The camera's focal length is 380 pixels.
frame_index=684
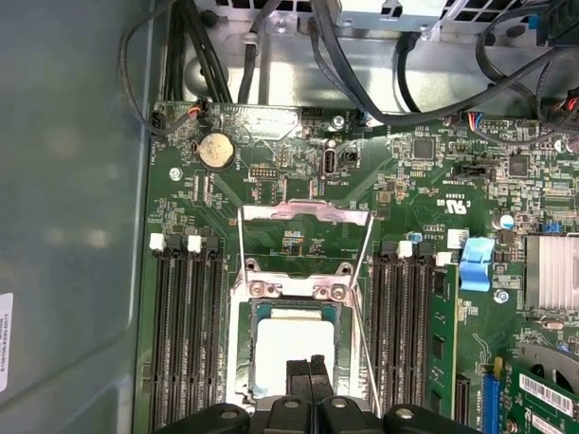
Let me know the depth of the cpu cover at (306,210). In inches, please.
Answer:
8.7
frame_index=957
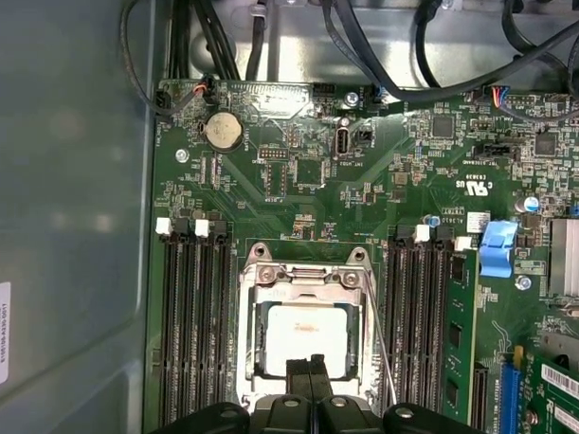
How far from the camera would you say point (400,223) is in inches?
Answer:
8.3
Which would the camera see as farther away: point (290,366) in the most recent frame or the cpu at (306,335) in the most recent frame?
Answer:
cpu at (306,335) in the most recent frame
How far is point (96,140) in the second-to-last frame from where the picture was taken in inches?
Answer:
6.4
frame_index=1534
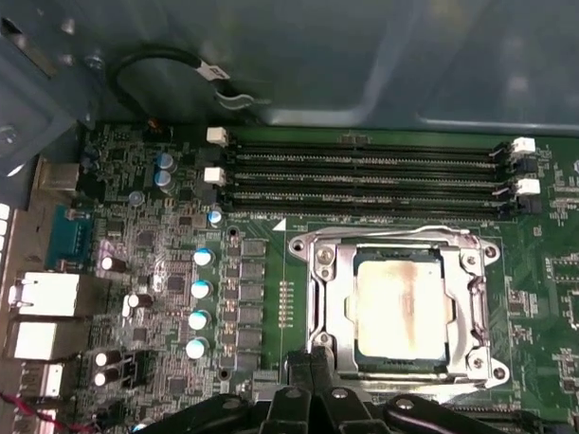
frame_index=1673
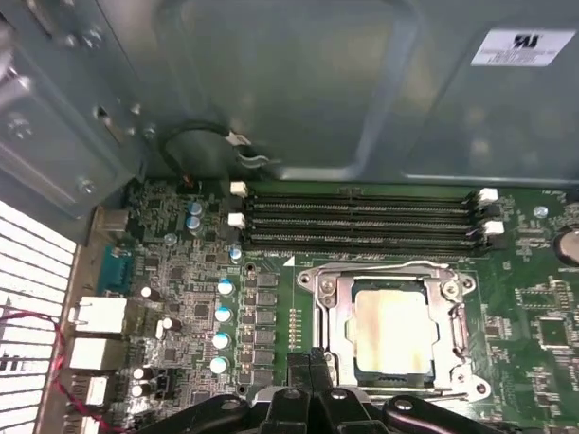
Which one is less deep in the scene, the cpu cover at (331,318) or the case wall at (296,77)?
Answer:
case wall
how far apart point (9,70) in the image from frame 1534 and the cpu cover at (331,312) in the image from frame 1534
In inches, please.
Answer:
5.8
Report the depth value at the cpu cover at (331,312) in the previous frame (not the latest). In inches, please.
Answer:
6.7
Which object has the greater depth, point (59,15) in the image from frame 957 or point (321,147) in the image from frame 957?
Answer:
point (321,147) in the image from frame 957
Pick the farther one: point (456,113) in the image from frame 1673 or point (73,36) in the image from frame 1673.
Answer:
point (456,113) in the image from frame 1673
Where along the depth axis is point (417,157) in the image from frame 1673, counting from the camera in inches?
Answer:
8.4
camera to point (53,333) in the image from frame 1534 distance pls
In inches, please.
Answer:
5.8
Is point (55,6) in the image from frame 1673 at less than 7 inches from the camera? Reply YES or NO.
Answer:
YES.
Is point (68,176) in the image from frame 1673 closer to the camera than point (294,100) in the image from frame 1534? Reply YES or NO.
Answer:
YES.
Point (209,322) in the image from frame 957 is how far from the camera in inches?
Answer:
8.2
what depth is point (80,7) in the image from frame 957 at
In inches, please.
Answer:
5.5
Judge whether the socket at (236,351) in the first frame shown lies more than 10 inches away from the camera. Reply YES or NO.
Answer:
NO.
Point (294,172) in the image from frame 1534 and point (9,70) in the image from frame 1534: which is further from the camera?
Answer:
point (294,172) in the image from frame 1534
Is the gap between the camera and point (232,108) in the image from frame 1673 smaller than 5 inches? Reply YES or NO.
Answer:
NO.
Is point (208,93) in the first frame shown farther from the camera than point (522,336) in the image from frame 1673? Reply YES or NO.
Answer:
YES.
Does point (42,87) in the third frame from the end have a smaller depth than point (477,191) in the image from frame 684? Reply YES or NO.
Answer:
YES.
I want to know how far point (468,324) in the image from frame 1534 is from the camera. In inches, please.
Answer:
6.7
